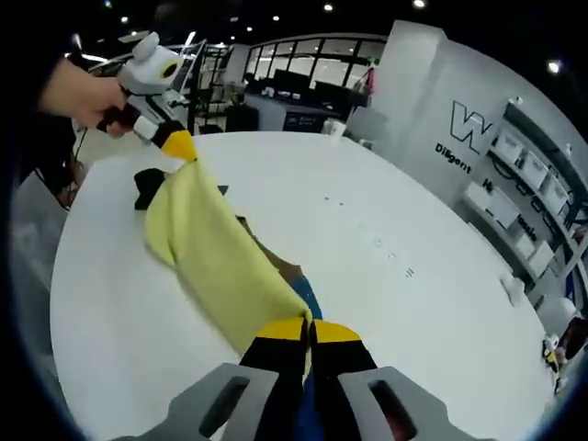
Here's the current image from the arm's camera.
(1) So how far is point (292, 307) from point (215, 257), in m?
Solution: roughly 0.100 m
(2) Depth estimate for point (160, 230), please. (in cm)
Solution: I'd say 20.6 cm.
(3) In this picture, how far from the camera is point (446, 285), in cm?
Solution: Roughly 31.1 cm from the viewpoint.
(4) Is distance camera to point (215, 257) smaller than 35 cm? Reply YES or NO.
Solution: YES
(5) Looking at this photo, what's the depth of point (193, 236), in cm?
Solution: Roughly 19.6 cm.
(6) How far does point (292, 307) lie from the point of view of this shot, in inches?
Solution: Close to 4.8 in.
